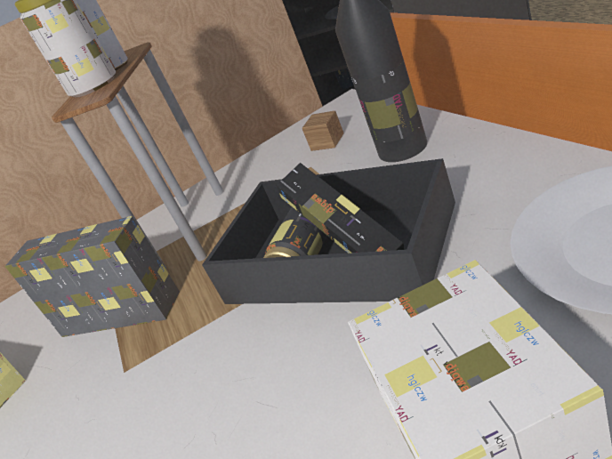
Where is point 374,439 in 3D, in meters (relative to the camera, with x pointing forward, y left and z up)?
(0.602, -0.067, -0.207)

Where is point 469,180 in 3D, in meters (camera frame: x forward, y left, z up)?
(0.905, -0.243, 0.074)

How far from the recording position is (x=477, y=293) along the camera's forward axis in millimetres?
569

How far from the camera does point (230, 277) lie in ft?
2.733

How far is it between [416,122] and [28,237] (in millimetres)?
863

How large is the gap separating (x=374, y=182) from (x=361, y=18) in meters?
0.245

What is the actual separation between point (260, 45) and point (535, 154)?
776mm

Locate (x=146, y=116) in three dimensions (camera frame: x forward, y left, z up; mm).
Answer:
(1363, 355, 252)

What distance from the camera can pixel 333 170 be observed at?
1085 millimetres

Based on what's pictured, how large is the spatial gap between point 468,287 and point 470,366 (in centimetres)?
9.6

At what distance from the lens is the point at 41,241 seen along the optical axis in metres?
0.909

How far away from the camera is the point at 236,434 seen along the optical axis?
673 millimetres

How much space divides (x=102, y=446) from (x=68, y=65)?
1.672 feet

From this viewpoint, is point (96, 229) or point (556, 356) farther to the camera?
point (96, 229)

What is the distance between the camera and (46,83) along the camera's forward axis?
124.4 cm

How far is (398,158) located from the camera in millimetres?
1022

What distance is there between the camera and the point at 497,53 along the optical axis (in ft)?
3.574

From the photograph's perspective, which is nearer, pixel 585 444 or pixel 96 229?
pixel 585 444

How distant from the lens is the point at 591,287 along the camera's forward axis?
64.4 cm

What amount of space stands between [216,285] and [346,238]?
202 millimetres
